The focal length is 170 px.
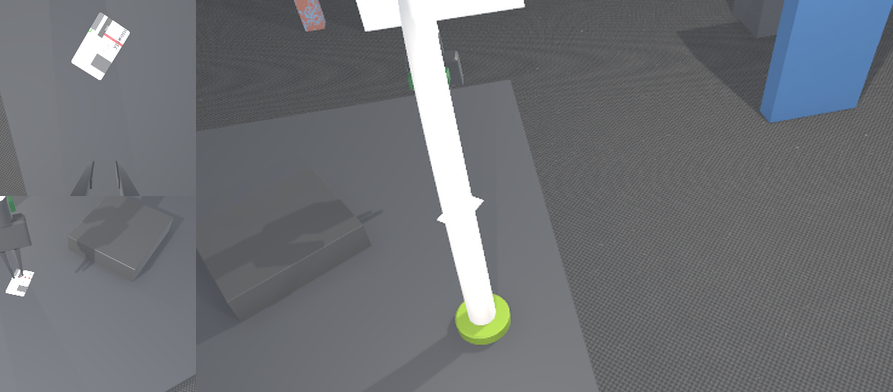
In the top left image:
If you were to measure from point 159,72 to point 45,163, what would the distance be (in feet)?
0.80

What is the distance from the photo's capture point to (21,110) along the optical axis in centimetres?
28.6

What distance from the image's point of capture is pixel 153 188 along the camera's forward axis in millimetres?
302

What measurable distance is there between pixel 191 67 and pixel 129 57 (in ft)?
0.32

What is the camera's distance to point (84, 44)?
0.864 feet

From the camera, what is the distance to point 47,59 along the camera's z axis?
0.27m

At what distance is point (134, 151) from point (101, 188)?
89 millimetres

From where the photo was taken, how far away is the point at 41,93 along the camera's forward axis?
280 millimetres

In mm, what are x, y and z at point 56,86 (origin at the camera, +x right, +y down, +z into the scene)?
(-66, -18, 277)

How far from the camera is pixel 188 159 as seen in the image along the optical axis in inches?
11.40

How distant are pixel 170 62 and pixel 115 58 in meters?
0.09

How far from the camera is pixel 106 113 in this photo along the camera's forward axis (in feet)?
0.92

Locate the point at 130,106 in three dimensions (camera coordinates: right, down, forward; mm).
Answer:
(54, 14, 278)

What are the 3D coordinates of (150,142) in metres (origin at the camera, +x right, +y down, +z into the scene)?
(0.090, 0.075, 0.287)

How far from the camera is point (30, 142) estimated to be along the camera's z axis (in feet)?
0.97

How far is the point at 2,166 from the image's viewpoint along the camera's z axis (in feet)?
3.24

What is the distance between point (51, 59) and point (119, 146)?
0.587 feet
